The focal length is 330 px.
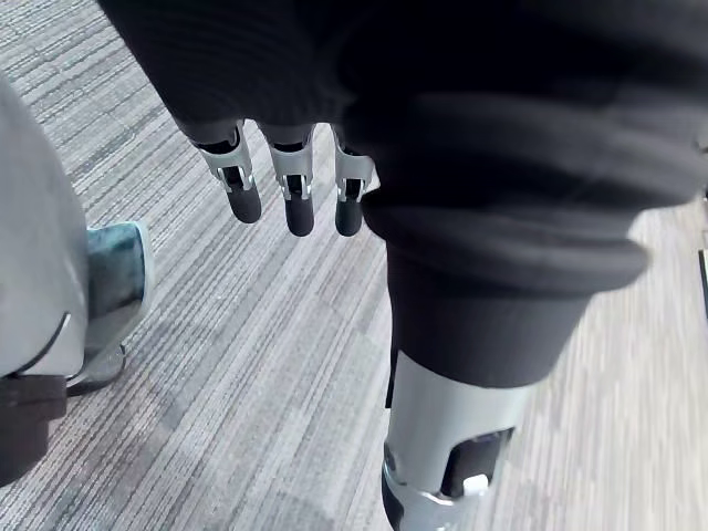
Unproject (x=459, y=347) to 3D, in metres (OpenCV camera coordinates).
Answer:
(0.019, 0.014, 0.067)

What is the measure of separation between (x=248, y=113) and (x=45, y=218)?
0.407 feet

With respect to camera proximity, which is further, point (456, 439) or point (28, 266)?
point (28, 266)

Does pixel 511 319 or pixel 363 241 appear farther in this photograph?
pixel 363 241

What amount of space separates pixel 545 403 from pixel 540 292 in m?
0.866

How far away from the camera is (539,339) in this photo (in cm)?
6.9

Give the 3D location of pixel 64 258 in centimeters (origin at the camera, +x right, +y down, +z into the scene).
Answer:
(-14.3, -0.8, 16.0)

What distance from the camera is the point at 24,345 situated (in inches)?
5.50

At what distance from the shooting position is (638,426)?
3.423 ft

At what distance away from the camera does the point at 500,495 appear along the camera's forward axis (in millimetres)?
622

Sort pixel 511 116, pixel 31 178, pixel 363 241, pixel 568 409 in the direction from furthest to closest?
pixel 568 409
pixel 363 241
pixel 31 178
pixel 511 116

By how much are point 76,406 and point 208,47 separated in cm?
36.1

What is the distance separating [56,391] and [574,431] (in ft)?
3.284

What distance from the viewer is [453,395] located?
0.242ft

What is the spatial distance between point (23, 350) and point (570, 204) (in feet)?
0.661

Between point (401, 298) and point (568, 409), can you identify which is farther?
point (568, 409)

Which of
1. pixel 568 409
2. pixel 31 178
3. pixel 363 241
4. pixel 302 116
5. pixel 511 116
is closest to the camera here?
pixel 511 116

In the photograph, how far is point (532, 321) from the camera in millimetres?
64

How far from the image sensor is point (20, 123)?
12.5 centimetres

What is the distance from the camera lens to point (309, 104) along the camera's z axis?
0.071 m

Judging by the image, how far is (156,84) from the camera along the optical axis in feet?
0.257

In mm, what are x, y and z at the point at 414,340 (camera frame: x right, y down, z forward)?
(11, 14, 71)

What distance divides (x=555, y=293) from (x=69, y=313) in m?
0.211
